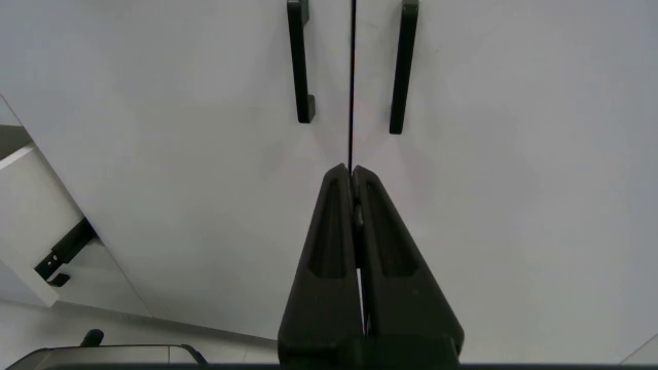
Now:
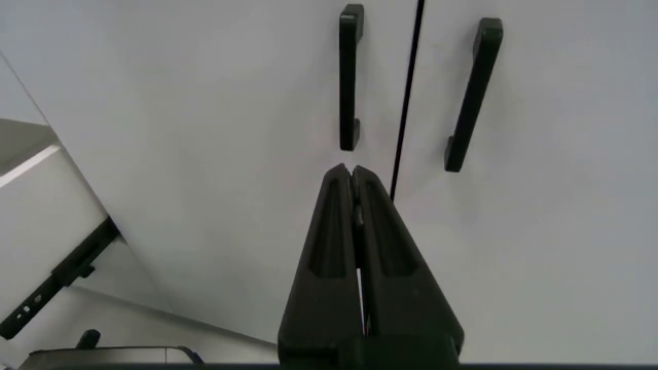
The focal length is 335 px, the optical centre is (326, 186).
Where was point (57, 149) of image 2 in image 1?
[30, 150]
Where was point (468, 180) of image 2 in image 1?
[412, 144]
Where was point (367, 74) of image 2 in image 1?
[316, 53]
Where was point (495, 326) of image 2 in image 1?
[456, 288]
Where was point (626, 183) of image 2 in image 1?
[539, 135]
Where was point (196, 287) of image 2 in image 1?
[176, 284]
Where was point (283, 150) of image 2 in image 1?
[249, 131]
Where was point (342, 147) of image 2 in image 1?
[300, 120]
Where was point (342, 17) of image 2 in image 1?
[289, 2]
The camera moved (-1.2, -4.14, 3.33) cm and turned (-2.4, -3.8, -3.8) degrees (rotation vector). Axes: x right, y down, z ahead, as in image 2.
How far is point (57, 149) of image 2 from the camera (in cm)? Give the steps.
Match in image 1: (30, 150)
Lens distortion: small
Without the rotation = (30, 150) rotated by (2.4, 3.8, 3.8) degrees = (69, 120)
Shift in y = 120 - 149 = -29 px
Pixels from centre = 120 - 186 = -66 px
Depth = (focal length * move down - pixels from centre * move ahead) / shift = (335 * (-4.14) - (-66) * 3.33) / (-29) = (-1386.9 - (-219.78)) / (-29) = -1167.12 / (-29) = 40.2 cm
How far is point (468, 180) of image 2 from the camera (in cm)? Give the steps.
Match in image 1: (412, 144)
Lens distortion: small
Without the rotation = (412, 144) rotated by (2.4, 3.8, 3.8) degrees = (440, 135)
Shift in y = 135 - 180 = -45 px
Pixels from centre = 135 - 186 = -51 px
Depth = (focal length * move down - pixels from centre * move ahead) / shift = (335 * (-4.14) - (-51) * 3.33) / (-45) = (-1386.9 - (-169.83)) / (-45) = -1217.07 / (-45) = 27.0 cm
